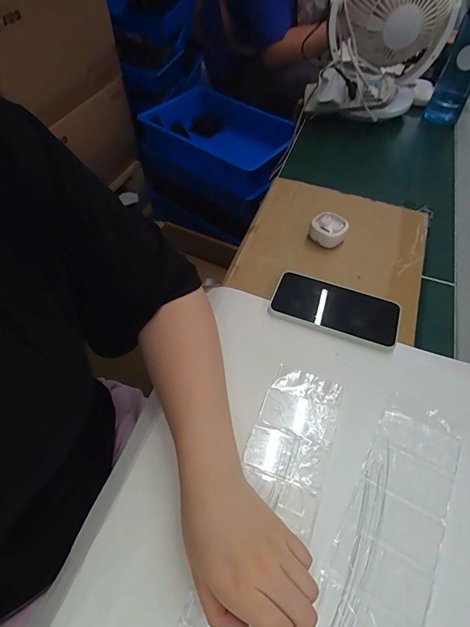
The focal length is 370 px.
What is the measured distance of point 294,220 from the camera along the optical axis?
1.954 ft

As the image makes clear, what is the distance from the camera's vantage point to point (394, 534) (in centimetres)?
33.9

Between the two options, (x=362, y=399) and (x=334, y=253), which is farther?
(x=334, y=253)

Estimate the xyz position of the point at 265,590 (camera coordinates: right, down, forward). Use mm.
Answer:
(23, 205, 276)

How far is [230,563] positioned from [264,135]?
43.12 inches

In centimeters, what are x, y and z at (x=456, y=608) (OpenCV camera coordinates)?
(18.5, 24.6, 31.2)

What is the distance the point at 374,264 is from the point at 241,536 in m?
0.41

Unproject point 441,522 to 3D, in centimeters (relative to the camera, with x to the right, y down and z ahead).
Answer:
(19.2, 19.5, 34.7)

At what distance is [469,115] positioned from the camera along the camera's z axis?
888 mm

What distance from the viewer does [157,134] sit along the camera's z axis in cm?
108.6

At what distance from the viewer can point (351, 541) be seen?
335 millimetres

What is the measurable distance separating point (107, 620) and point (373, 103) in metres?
0.87

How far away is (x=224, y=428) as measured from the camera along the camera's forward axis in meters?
0.34

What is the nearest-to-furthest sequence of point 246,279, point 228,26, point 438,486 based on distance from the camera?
point 438,486 → point 246,279 → point 228,26

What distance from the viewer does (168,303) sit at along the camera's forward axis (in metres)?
0.37

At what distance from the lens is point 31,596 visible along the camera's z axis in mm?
396

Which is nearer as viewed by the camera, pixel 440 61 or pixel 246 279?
pixel 246 279

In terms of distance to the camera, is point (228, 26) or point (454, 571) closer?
point (454, 571)

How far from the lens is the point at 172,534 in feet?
1.10

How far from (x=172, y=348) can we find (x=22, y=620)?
1.074 ft

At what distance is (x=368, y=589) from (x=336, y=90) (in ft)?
2.70

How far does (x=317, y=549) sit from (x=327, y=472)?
0.07 m

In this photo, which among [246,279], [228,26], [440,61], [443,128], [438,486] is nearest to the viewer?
[438,486]
